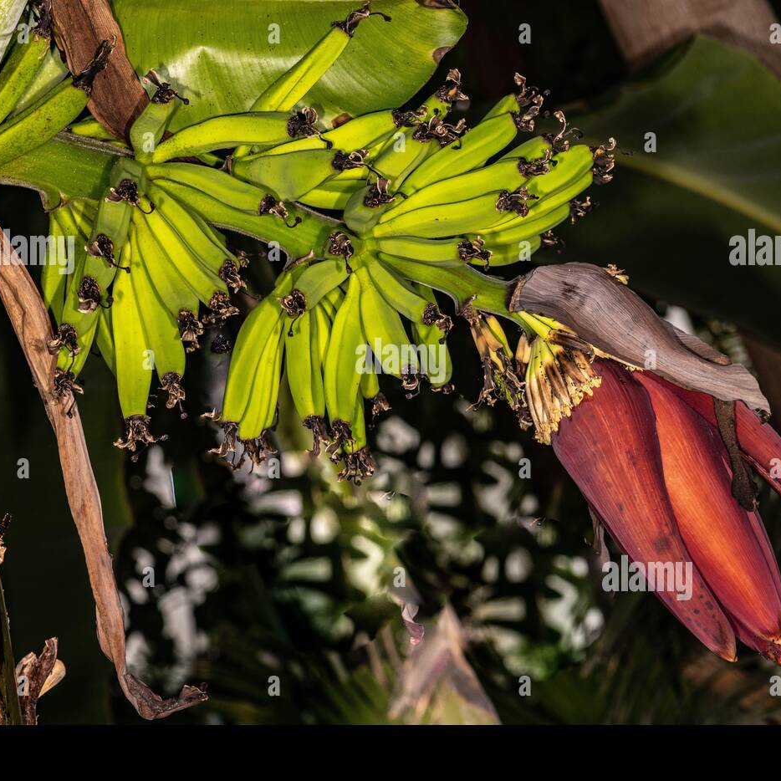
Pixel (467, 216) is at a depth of 96.6 cm.
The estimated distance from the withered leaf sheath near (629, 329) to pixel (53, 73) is 51.3 cm.
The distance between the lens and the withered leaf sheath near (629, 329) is 85.9 cm.
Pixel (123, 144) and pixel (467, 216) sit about 28.7 cm from each other.
